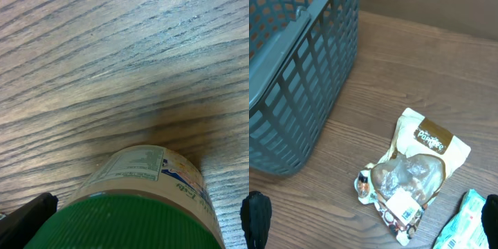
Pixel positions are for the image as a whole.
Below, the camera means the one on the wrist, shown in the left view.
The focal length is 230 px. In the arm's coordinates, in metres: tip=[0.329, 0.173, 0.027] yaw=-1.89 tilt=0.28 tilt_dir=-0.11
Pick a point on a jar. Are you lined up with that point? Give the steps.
Jar: pixel (136, 169)
Going straight down, the gripper lands at: (158, 174)
Error right in the picture ≈ -0.006 m
Error up in the picture ≈ 0.018 m
Picture right, in the arm's axes = (cos(yaw), sin(yaw)) = (cos(-1.89), sin(-1.89)) = (-0.314, -0.949)
Picture up, in the arm's axes = (-sin(yaw), cos(yaw)) = (0.949, -0.314)
Move = error right * picture right + error up * picture up = -0.006 * (-0.314, -0.949) + 0.018 * (0.949, -0.314) = (0.019, 0.000) m
New position = tip + move = (0.329, 0.173) + (0.019, 0.000) = (0.348, 0.173) m
Length of the move = sqrt(0.019^2 + 0.000^2) = 0.019 m
Lined up (within 0.02 m)? 0.019 < 0.02, so yes
